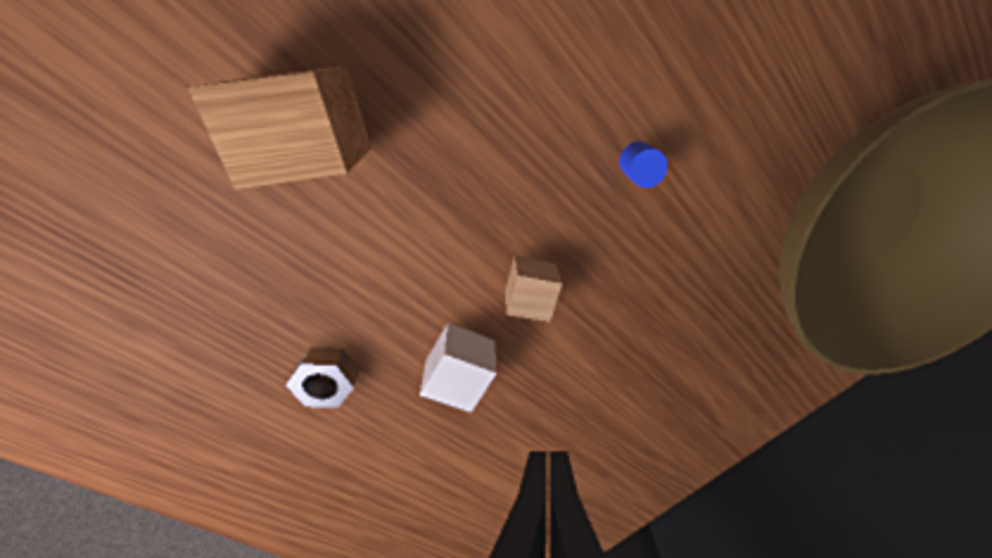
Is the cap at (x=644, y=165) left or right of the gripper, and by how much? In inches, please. right: 1.9
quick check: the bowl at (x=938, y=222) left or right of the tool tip right
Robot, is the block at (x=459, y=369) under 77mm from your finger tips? No
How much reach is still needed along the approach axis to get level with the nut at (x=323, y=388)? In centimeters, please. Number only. 14.7
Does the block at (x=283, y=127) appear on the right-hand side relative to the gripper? No
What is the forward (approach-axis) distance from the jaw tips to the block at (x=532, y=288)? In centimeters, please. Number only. 13.4
